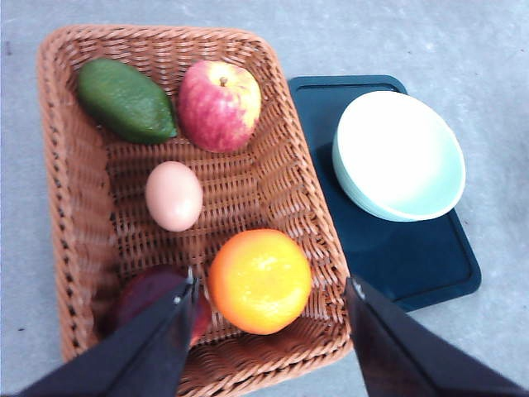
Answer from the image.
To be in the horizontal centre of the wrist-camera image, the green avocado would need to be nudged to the right.
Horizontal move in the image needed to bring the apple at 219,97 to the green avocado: left.
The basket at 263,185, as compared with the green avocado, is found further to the right in the image.
